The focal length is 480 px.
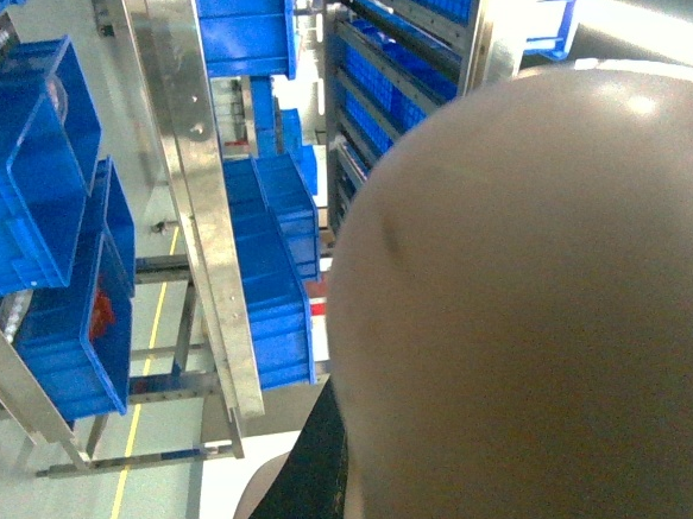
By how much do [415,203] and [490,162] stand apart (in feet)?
0.04

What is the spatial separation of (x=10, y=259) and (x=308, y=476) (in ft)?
3.96

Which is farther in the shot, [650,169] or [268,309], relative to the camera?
[268,309]

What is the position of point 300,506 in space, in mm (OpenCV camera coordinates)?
(-7, 35, 67)

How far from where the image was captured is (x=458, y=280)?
57 mm

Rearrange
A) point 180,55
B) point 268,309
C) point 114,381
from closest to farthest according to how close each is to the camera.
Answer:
point 180,55
point 268,309
point 114,381

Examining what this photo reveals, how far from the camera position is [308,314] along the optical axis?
120.0 cm

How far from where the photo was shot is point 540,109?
0.203ft

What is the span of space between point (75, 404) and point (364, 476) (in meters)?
1.51

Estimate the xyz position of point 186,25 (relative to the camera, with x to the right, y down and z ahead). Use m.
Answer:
(-0.246, -0.360, 0.737)

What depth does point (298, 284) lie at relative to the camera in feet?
4.02

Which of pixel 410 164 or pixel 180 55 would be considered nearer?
pixel 410 164

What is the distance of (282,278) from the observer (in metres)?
1.27

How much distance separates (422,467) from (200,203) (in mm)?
933

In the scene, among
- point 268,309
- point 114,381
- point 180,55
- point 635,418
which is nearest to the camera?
point 635,418

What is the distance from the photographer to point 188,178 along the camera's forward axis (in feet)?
2.94

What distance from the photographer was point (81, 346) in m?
1.20

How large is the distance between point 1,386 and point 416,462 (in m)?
1.43

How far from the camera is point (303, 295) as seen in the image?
1.20 m

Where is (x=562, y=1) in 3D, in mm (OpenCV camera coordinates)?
(437, -523, 968)

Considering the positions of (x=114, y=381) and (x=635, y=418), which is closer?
(x=635, y=418)

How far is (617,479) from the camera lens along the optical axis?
0.166 ft

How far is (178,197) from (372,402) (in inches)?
36.42
